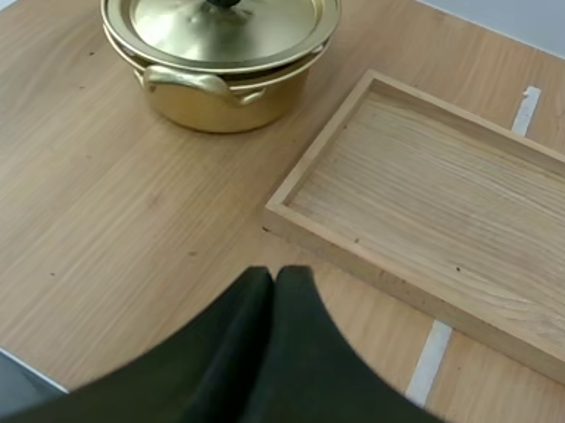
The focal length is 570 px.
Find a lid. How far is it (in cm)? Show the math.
Pixel: (156, 13)
Edge pixels: (104, 16), (339, 3)
Span in the image = √((339 − 104)² + (16 − 3)²) = 235 px
Physical span ≈ 16.8 cm
Distance = focal length × physical span / span in the image = 570 × 16.8 / 235 = 40.7 cm
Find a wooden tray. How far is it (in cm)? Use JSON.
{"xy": [546, 257], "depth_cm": 38.6}
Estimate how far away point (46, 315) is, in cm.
32.7
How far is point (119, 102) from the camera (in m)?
0.439
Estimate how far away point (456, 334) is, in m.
0.350
